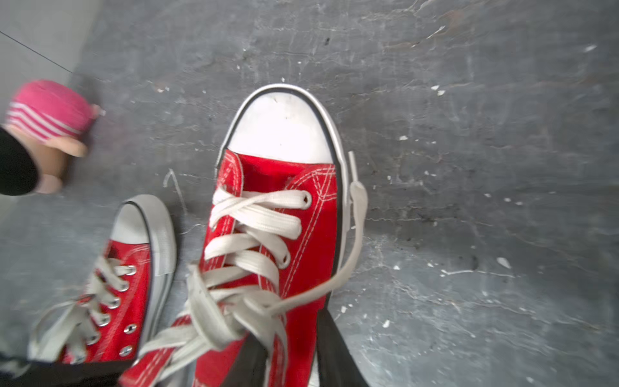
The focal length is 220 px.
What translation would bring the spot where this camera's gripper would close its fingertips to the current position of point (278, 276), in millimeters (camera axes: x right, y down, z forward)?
(-11, -11, 17)

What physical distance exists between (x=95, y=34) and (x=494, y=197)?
2.153 ft

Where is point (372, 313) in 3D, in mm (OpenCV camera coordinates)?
(65, 99, 191)

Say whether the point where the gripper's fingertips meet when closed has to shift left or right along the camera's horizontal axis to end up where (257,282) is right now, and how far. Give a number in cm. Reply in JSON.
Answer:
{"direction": "left", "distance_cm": 2.1}

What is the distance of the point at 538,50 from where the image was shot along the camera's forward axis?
188 mm

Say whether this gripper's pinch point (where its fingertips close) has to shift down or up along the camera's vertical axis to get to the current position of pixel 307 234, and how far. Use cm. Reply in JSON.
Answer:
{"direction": "up", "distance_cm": 2.9}

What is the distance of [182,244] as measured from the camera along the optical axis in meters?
0.266

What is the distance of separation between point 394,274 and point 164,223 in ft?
0.802

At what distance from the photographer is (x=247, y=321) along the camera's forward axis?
0.255 feet

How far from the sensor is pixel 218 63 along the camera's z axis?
0.299 meters

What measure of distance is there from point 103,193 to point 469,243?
1.507 ft

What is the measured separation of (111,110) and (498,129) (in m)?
0.512

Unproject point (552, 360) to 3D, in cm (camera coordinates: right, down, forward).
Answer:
(17.9, 10.9, 15.3)

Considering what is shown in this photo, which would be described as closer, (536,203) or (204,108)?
(536,203)

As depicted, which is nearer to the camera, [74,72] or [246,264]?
[246,264]

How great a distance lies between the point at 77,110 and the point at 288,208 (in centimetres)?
41.8

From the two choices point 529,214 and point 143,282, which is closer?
point 529,214

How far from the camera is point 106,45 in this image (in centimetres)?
39.1

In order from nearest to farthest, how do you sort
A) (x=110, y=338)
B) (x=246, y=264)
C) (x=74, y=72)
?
(x=246, y=264) → (x=110, y=338) → (x=74, y=72)

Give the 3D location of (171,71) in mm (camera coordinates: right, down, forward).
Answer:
(-189, -170, 325)

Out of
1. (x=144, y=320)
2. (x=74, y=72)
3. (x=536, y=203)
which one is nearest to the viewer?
(x=536, y=203)

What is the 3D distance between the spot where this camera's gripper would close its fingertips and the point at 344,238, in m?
0.045

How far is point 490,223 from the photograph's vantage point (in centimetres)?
17.7

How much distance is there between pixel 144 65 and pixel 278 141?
0.351m

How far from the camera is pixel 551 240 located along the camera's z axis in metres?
0.164

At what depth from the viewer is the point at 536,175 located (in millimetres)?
174

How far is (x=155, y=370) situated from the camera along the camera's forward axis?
0.086 metres
